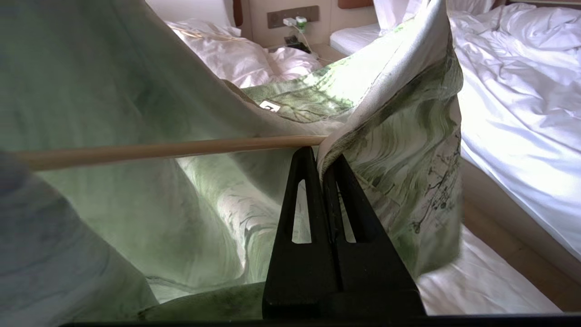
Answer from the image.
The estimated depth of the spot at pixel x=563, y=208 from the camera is 94.0 centimeters.
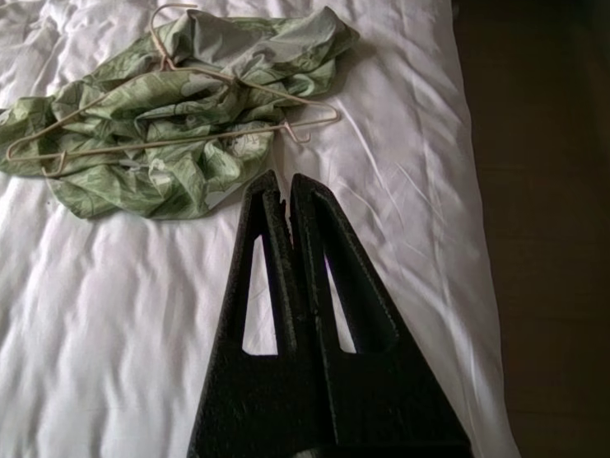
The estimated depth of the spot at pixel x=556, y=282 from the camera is 131.7 centimeters.
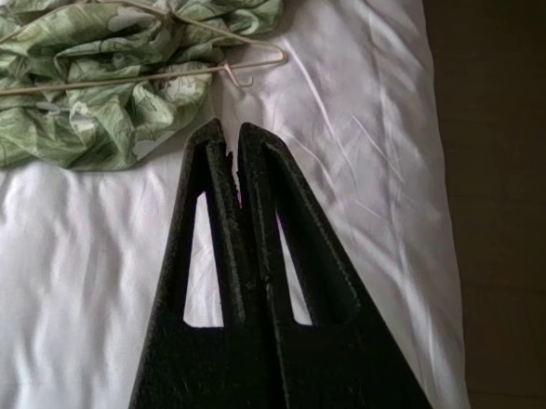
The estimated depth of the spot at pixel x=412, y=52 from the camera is 71.4 centimeters.
